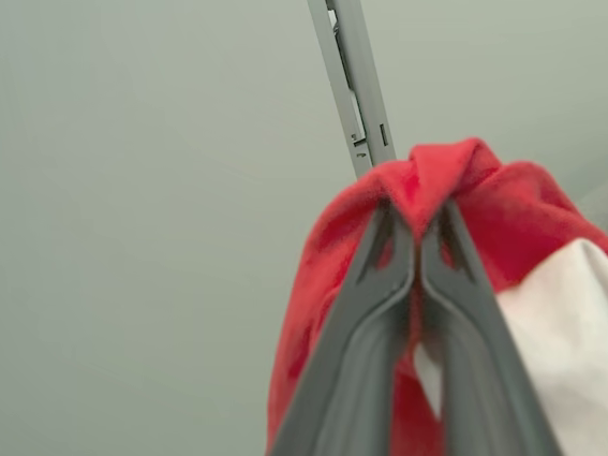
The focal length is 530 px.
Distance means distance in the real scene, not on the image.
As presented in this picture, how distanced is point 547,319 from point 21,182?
58.4 centimetres

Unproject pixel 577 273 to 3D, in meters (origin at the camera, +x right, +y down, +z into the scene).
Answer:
(0.046, 0.008, 0.083)

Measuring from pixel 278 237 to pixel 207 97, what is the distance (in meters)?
0.20

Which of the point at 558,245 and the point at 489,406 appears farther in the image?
the point at 558,245

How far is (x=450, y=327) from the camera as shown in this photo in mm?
73

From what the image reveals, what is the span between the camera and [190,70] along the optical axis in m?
0.63

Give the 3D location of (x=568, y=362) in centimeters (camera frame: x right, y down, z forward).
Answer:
(3.9, 2.0, 7.5)

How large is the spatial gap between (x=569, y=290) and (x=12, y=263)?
1.956ft

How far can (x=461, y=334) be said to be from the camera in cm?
7.1

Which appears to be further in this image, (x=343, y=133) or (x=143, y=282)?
(x=343, y=133)

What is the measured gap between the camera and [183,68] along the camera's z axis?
2.061 feet

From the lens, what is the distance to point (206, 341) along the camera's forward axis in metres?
0.70

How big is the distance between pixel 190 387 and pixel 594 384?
677mm

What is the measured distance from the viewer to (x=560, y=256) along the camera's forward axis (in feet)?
0.29

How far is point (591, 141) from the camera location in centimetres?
109.6

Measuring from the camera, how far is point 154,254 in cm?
65.0

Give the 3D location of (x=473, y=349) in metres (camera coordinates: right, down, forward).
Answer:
(0.022, 0.016, 0.068)

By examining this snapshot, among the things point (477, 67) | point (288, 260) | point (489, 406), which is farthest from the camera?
point (477, 67)

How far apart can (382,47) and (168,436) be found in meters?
0.59

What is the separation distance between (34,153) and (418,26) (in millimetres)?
554

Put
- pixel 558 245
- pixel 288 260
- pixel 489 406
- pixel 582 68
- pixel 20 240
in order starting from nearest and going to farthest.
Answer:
pixel 489 406 → pixel 558 245 → pixel 20 240 → pixel 288 260 → pixel 582 68

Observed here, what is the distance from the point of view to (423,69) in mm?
813

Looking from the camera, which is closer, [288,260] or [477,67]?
[288,260]
